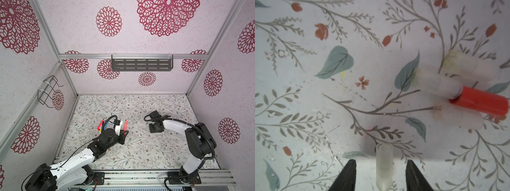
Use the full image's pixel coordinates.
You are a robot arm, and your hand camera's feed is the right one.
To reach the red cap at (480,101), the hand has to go right.
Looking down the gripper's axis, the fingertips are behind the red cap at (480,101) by 16 millimeters.
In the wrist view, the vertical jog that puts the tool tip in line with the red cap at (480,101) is 47 millimeters up.
